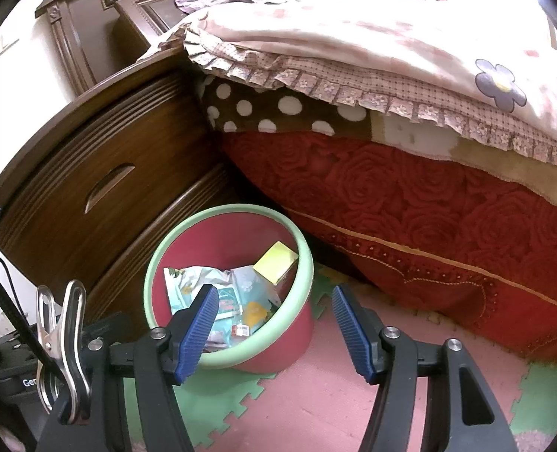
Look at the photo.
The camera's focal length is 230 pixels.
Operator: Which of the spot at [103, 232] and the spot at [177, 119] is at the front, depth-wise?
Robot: The spot at [103, 232]
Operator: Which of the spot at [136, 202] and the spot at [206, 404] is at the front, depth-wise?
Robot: The spot at [136, 202]
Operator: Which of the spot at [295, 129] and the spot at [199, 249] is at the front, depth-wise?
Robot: The spot at [295, 129]
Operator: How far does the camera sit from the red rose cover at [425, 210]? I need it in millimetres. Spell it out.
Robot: Two hundred thirty-four millimetres
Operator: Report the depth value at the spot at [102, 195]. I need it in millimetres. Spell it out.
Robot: Two hundred forty-eight millimetres
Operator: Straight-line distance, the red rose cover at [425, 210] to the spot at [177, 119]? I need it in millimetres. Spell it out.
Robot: Three hundred eighty-one millimetres
